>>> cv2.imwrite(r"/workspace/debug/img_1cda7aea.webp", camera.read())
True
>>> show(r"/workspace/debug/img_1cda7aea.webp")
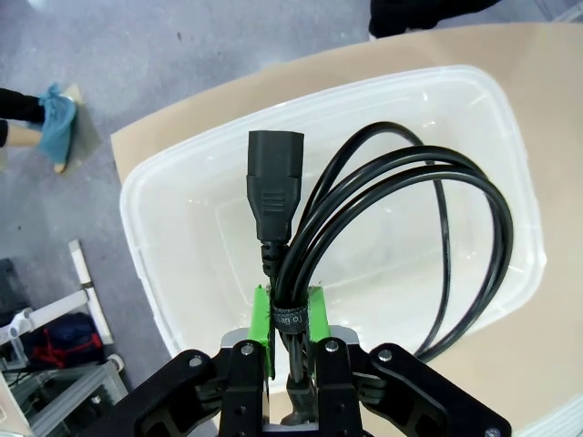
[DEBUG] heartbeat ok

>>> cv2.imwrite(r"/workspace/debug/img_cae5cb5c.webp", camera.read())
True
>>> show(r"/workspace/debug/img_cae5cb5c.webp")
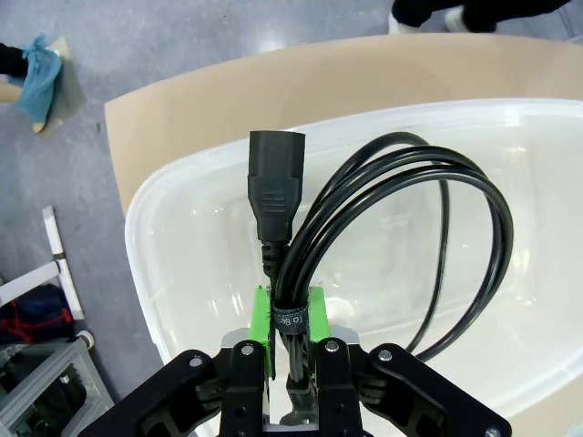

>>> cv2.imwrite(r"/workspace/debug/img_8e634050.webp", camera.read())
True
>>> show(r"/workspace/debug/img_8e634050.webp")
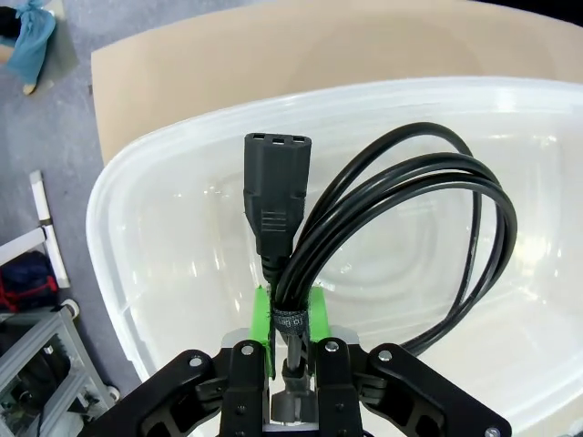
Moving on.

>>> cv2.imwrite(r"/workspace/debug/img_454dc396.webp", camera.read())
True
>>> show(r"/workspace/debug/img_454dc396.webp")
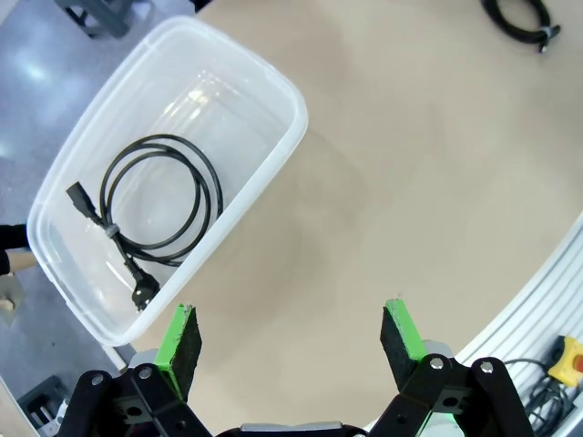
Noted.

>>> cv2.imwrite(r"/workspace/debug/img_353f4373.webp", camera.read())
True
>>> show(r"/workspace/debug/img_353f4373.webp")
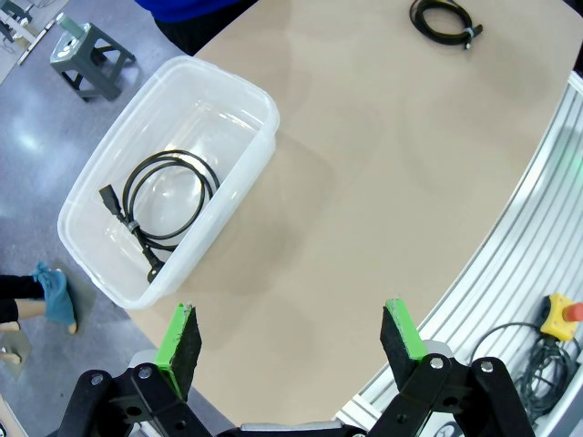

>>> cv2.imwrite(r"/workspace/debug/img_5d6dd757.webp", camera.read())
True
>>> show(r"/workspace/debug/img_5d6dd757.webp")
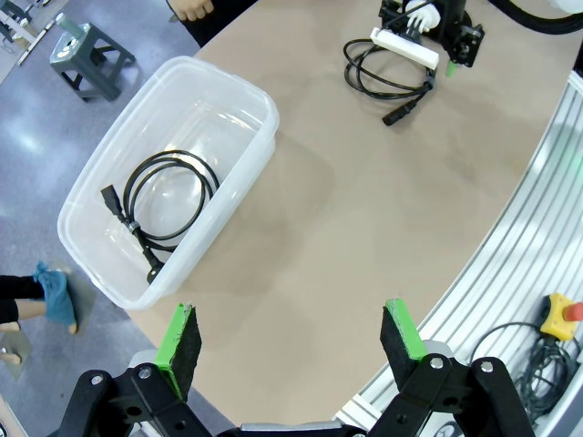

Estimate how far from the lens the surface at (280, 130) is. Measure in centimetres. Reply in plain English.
51cm.
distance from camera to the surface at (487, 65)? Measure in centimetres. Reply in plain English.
48cm or so.
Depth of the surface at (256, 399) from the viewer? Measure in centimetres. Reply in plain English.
Around 44cm.
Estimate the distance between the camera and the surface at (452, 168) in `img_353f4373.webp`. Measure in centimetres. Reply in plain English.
The camera is 46cm from the surface at (452, 168) in `img_353f4373.webp`.
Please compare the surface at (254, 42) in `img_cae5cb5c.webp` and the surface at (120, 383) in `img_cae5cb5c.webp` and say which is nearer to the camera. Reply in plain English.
Should be the surface at (254, 42) in `img_cae5cb5c.webp`.
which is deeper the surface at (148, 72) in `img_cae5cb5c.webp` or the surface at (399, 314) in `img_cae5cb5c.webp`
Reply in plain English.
The surface at (148, 72) in `img_cae5cb5c.webp` lies farther out.
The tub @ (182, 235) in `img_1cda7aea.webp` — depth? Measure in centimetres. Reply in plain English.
33cm or so.
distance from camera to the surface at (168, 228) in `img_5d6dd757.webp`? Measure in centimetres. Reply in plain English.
Approximately 50cm.
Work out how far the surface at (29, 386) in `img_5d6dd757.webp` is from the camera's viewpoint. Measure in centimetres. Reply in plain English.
About 143cm.
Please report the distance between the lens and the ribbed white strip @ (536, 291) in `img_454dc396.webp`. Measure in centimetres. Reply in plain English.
It's 48cm away.
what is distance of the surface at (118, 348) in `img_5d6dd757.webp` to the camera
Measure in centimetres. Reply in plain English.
Maybe 140cm.
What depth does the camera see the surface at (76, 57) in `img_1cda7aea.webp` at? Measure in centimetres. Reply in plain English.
That's 125cm.
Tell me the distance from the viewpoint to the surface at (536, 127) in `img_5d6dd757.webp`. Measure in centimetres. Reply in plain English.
It's 45cm away.
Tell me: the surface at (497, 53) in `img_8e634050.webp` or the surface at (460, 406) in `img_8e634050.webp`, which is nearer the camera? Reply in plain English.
The surface at (460, 406) in `img_8e634050.webp`, it seems.
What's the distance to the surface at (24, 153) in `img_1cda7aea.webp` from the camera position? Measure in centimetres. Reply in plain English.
131cm, roughly.
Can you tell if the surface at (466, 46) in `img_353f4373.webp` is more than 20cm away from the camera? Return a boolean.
true
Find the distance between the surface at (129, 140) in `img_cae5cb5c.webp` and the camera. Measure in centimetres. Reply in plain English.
Approximately 26cm.
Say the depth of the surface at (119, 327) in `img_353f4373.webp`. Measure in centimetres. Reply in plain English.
142cm, roughly.
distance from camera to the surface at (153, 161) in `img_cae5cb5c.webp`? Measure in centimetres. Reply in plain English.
I'd say 26cm.
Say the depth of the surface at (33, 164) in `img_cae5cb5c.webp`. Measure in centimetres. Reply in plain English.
Looks like 112cm.
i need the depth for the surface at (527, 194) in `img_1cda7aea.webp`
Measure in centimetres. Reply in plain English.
Looks like 22cm.
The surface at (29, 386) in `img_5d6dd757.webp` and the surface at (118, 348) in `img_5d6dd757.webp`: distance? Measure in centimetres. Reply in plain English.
Looks like 90cm.
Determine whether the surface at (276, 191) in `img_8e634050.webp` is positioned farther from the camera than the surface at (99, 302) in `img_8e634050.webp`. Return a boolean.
false
